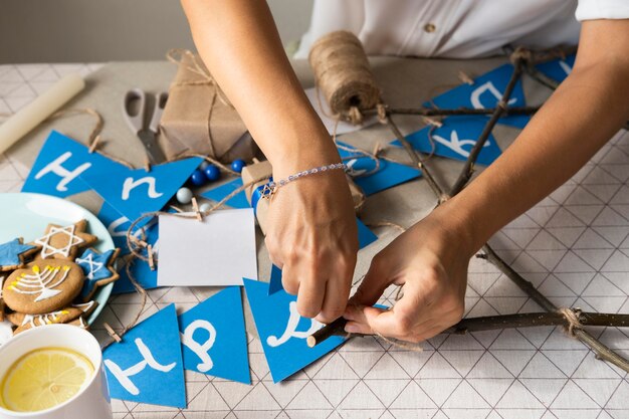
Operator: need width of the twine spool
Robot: 7.1 centimetres
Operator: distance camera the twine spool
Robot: 128.9 centimetres
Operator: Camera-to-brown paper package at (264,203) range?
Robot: 116.7 centimetres
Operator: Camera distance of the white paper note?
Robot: 117.9 centimetres
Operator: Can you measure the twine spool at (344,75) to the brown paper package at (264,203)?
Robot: 22.6 centimetres
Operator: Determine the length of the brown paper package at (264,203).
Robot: 14.7 centimetres
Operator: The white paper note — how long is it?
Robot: 11.4 centimetres
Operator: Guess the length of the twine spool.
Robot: 12.2 centimetres
